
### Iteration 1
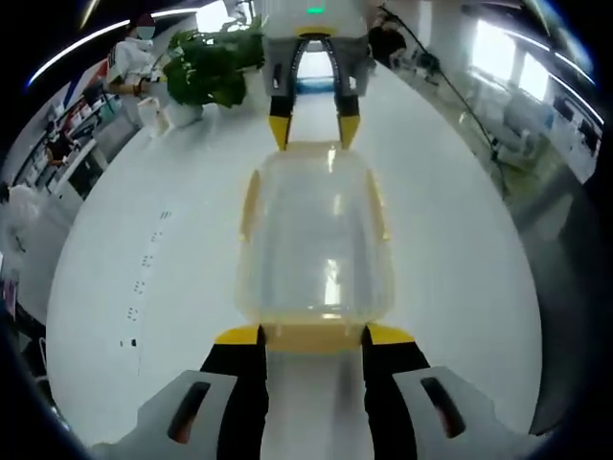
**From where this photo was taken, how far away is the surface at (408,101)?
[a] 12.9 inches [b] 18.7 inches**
[b]


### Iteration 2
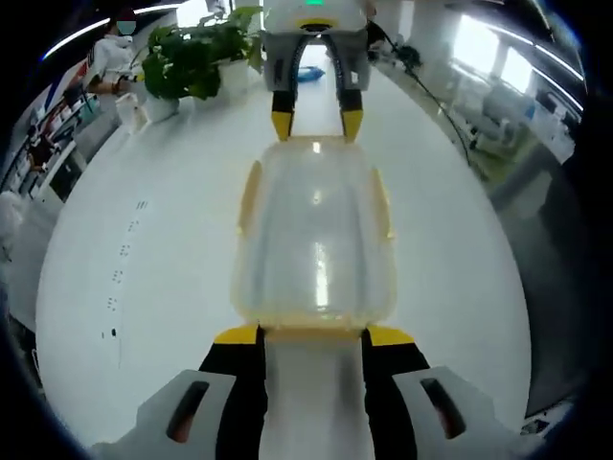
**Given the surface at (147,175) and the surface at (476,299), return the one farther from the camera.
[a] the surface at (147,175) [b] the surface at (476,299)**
[a]

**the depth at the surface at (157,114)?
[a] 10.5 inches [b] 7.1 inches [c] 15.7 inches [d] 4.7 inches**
[c]


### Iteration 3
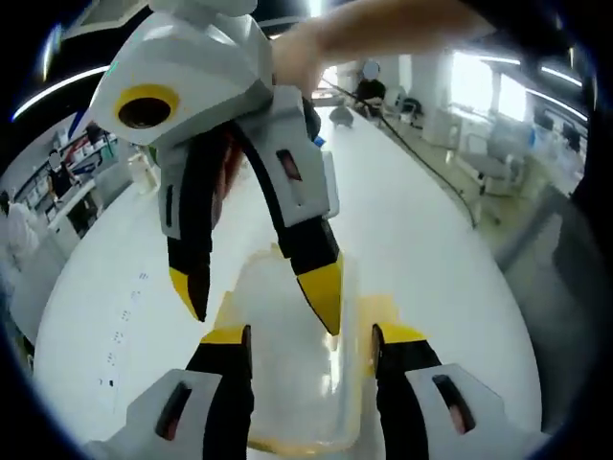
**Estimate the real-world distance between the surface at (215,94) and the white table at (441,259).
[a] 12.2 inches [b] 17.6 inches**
[a]

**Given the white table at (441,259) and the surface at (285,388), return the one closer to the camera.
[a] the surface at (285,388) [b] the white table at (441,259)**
[a]

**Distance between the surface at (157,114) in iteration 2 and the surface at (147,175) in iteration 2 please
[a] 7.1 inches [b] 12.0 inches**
[b]

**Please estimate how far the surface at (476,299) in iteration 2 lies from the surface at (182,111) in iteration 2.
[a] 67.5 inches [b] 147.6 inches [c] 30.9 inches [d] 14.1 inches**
[c]

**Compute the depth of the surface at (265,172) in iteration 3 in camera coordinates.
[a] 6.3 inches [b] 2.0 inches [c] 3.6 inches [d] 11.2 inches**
[c]

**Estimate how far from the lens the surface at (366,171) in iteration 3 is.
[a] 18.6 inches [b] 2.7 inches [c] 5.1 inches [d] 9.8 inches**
[a]

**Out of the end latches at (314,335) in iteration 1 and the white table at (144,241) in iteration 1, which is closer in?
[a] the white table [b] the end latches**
[b]

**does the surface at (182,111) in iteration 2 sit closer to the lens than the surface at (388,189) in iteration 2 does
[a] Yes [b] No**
[b]

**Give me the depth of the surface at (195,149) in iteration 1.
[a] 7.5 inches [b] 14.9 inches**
[b]

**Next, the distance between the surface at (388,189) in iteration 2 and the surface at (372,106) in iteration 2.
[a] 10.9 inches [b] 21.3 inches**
[a]

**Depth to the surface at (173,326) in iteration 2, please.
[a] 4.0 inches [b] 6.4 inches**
[b]

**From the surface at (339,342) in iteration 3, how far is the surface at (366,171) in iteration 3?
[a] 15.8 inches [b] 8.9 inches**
[a]

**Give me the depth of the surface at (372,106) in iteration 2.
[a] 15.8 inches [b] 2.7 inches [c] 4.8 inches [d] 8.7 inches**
[a]

